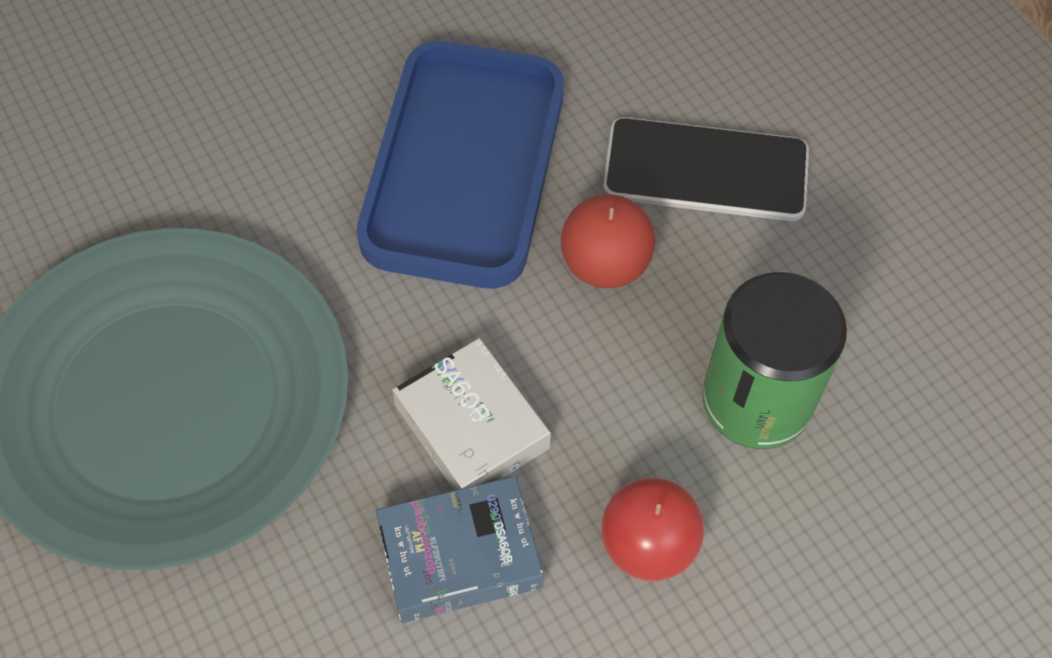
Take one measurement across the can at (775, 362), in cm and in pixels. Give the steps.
Real size ≈ 7.1 cm
Opposite edges: (717, 335), (825, 385)
Apparent size = √((825 - 717)² + (385 - 335)²) = 119 px
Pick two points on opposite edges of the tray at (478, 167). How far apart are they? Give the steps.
Real size ≈ 12.1 cm
Opposite edges: (381, 145), (544, 182)
Apparent size = √((544 - 381)² + (182 - 145)²) = 167 px
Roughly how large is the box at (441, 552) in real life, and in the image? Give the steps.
Real size ≈ 8.9 cm
Opposite edges: (388, 566), (531, 530)
Apparent size = √((531 - 388)² + (566 - 530)²) = 147 px
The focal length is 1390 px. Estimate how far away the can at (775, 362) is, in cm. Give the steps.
Distance from the camera = focal length × real size / apparent size = 1390 × 7.1 / 119 = 82.9 cm
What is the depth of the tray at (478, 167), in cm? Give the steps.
Distance from the camera = focal length × real size / apparent size = 1390 × 12.1 / 167 = 100.7 cm
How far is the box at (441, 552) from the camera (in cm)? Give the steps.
Distance from the camera = focal length × real size / apparent size = 1390 × 8.9 / 147 = 84.2 cm
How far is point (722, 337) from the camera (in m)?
0.837
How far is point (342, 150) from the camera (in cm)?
101.5
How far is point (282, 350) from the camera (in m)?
0.928
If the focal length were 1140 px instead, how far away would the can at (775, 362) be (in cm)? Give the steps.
Distance from the camera = focal length × real size / apparent size = 1140 × 7.1 / 119 = 68.0 cm
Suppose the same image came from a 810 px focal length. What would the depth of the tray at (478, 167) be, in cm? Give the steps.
Distance from the camera = focal length × real size / apparent size = 810 × 12.1 / 167 = 58.7 cm
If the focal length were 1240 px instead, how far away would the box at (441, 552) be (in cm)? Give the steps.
Distance from the camera = focal length × real size / apparent size = 1240 × 8.9 / 147 = 75.1 cm
